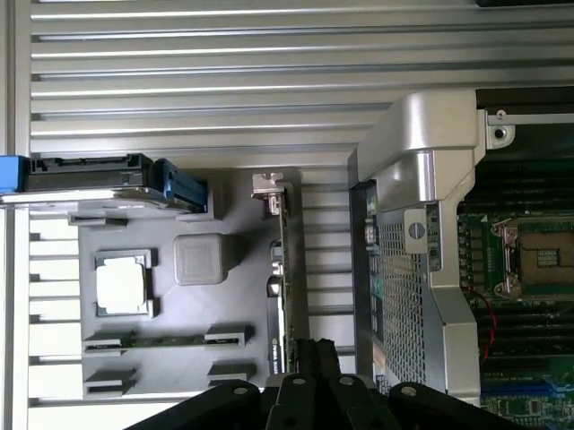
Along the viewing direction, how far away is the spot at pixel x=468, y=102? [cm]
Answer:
17.8
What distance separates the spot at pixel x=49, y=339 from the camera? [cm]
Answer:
34.3
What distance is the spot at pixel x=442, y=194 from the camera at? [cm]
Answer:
18.1
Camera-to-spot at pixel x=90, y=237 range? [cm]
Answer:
33.9
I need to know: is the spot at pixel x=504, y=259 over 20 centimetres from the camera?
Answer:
Yes.
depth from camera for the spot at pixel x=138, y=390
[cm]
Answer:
33.4
